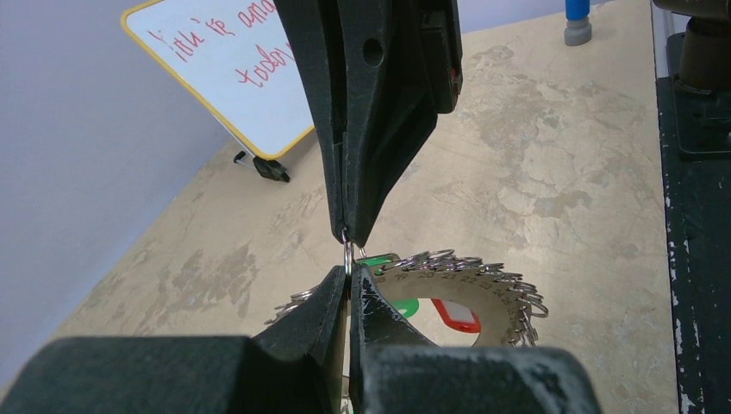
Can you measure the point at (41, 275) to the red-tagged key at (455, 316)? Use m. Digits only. 0.636
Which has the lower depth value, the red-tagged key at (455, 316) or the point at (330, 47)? point at (330, 47)
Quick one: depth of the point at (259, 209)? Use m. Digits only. 0.525
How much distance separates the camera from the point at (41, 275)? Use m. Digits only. 0.543
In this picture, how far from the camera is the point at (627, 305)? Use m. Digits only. 0.255
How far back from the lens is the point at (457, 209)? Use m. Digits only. 0.378
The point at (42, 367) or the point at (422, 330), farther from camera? point at (422, 330)
